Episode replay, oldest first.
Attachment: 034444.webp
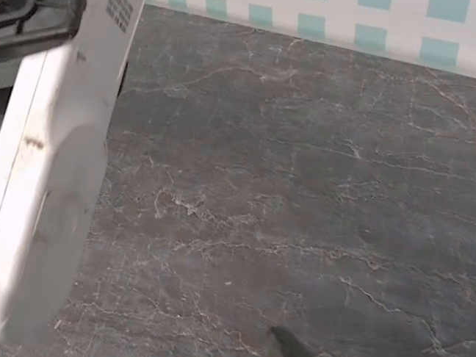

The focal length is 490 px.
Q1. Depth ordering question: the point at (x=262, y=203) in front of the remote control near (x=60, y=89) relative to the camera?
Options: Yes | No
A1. No

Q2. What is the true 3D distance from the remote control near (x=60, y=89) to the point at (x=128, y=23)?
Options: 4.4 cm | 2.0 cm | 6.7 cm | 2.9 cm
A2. 4.4 cm

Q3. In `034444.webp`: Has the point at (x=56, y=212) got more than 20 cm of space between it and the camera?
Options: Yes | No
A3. No

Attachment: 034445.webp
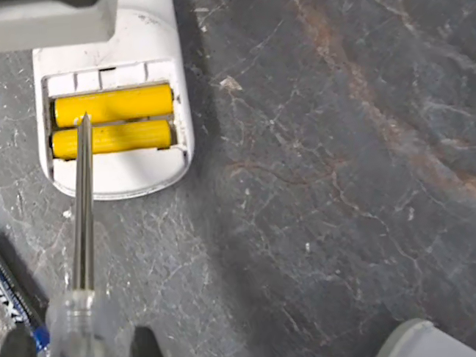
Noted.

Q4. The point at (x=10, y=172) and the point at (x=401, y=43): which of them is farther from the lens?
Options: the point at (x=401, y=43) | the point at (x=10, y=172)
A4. the point at (x=401, y=43)

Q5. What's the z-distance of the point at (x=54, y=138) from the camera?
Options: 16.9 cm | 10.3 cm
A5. 16.9 cm

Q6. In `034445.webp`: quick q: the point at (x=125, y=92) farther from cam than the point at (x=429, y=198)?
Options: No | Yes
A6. No

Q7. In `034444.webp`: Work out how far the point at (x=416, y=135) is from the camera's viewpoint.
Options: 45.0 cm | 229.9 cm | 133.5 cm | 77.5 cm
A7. 45.0 cm

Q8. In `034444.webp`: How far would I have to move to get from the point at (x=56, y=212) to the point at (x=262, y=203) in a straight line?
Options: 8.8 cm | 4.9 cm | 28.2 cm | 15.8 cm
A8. 28.2 cm

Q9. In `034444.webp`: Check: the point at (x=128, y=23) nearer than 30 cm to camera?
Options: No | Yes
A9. Yes

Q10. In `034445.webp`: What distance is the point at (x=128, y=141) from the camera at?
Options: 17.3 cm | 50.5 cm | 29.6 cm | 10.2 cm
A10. 17.3 cm

